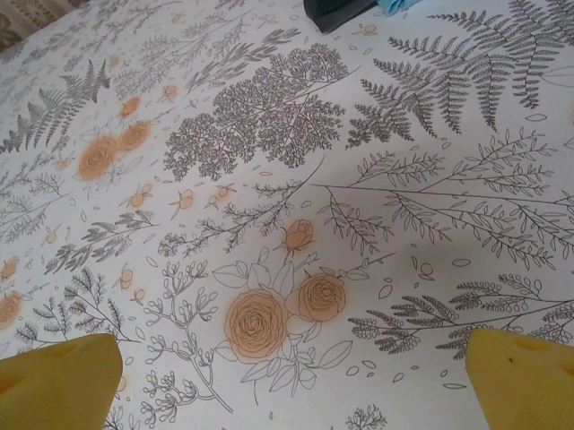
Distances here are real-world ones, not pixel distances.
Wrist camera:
Input: distance between the spot at column 464, row 66 and the spot at column 497, row 378?
Output: Just about 19.3 centimeters.
Input: Which one's further back, the spot at column 497, row 378 or the spot at column 428, row 71?
Output: It's the spot at column 428, row 71.
Input: Roughly how far is the spot at column 156, row 35 from the spot at column 125, row 62 in the actual scene?
Output: I get 4.2 centimeters.
Input: From the camera's point of view, how much farther is the spot at column 156, row 35 than the spot at column 464, row 66?
Output: 14.1 centimeters.
